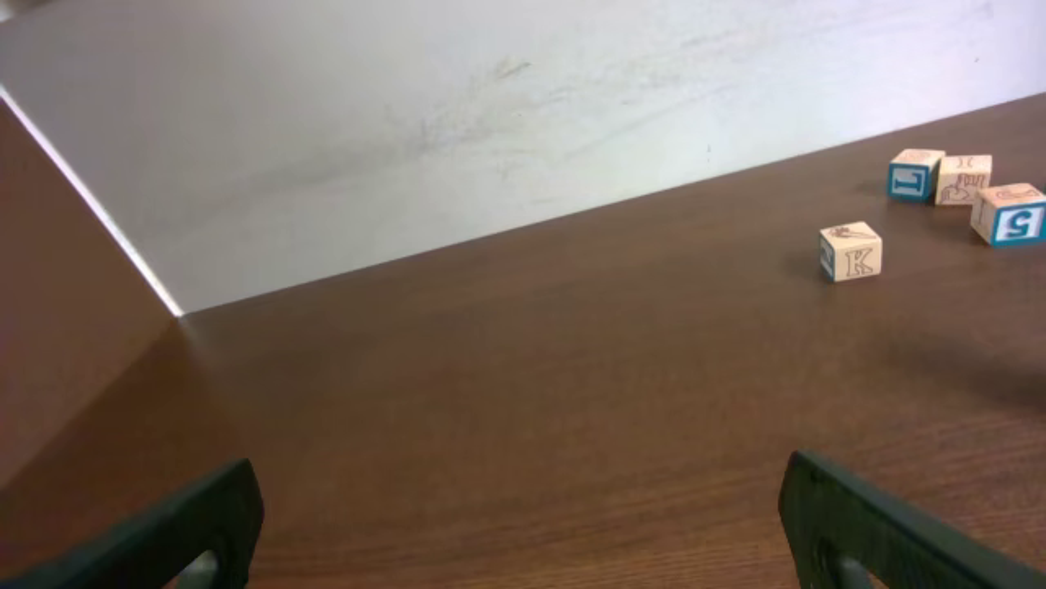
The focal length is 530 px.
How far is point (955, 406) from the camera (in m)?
0.272
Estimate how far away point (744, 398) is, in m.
0.317
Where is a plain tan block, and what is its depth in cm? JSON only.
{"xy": [965, 177], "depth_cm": 40.3}
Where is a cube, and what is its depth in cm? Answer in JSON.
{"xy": [852, 244], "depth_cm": 36.4}
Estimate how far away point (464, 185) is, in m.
0.606
